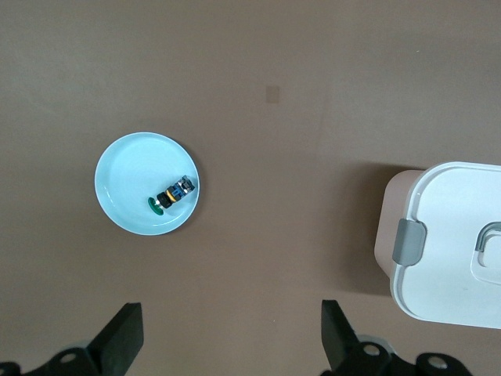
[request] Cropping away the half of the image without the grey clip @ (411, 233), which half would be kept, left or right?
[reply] right
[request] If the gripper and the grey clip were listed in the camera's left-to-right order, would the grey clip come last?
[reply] yes
